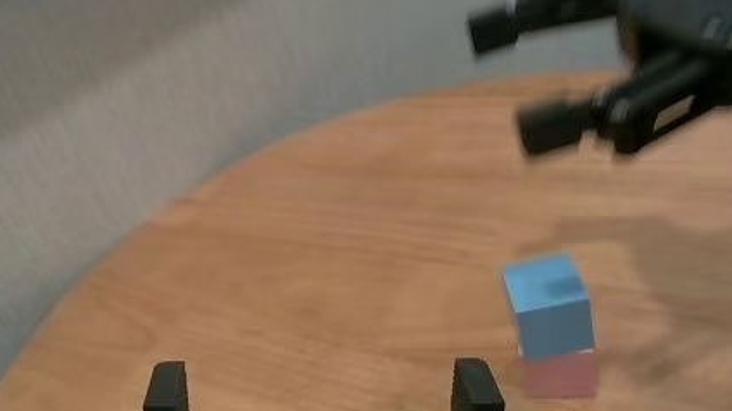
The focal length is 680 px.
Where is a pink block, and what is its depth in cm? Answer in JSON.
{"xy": [567, 377], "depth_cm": 29.9}
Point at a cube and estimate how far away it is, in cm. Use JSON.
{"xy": [548, 296], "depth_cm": 28.0}
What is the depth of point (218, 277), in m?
0.465
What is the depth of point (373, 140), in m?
0.549
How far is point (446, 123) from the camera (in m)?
0.533
